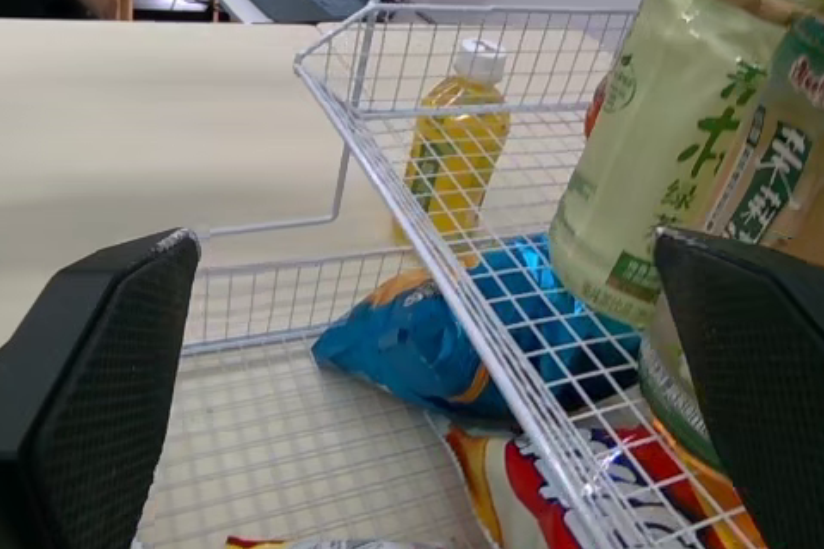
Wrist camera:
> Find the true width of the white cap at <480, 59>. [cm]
Somewhere near 2.8 centimetres.
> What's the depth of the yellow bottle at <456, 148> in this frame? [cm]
Somewhere near 39.8 centimetres.
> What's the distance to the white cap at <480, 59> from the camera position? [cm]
38.9 centimetres.
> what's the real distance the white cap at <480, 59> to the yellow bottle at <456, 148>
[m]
Best guess: 0.054 metres.
